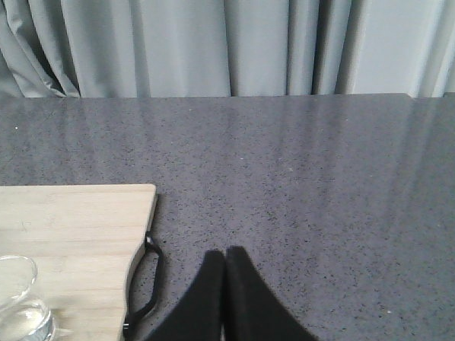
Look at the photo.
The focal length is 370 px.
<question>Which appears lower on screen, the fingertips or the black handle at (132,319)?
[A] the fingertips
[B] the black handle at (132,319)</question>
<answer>[B]</answer>
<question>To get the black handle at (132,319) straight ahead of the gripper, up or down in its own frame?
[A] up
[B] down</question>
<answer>[B]</answer>
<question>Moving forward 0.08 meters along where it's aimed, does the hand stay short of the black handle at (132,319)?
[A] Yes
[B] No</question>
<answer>[A]</answer>
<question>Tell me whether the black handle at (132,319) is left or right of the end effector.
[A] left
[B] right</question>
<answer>[A]</answer>
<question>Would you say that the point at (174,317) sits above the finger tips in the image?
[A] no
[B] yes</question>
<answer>[A]</answer>
